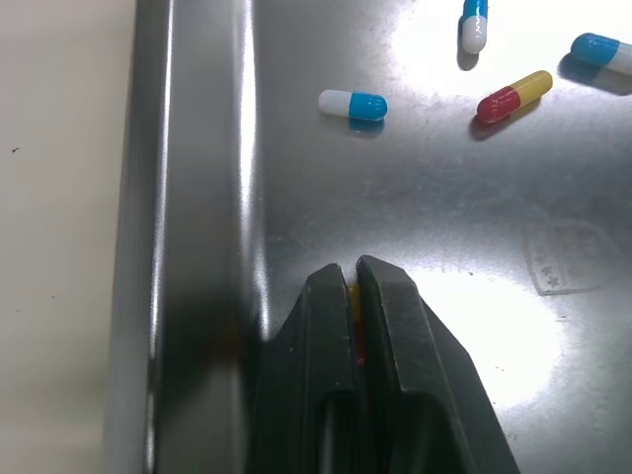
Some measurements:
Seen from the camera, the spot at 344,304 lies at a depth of 3.0 inches.
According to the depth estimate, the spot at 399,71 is 4.6 inches from the camera.
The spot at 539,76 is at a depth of 4.3 inches.
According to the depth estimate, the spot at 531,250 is 3.8 inches from the camera.
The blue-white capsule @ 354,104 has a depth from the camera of 4.4 inches.
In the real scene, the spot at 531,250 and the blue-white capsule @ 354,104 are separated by 2.4 inches, point to point.
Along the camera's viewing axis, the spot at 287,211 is 4.3 inches out.
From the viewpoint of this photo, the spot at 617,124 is 4.3 inches away.
